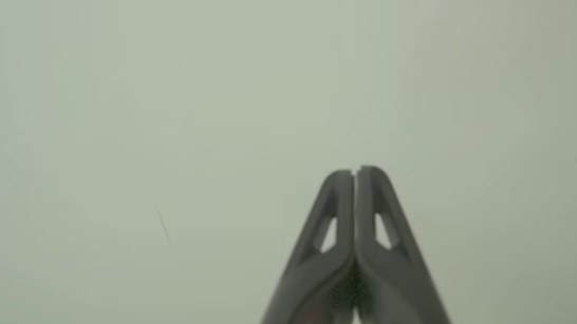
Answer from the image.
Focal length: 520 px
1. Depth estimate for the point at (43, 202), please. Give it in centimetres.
Around 90.0 centimetres
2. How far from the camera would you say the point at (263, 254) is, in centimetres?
Around 92.6 centimetres
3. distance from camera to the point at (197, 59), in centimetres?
Around 75.6 centimetres
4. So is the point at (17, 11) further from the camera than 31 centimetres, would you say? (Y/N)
Y
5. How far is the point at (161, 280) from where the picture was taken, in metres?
Around 0.973 metres
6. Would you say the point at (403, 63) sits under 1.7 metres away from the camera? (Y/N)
Y
